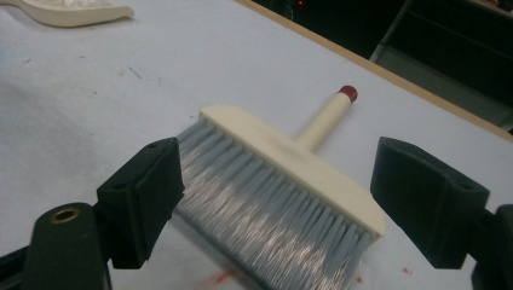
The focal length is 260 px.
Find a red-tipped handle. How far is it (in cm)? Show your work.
Location: (329, 114)
Edges: (320, 110), (337, 125)
Apparent size = sqrt((337 - 320)^2 + (125 - 110)^2) = 23 px
Physical size: about 2.1 cm
Depth = focal length * physical size / apparent size = 260 * 2.1 / 23 = 23.7 cm
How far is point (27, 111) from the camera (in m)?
0.195
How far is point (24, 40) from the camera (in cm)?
25.2
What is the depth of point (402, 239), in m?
0.199
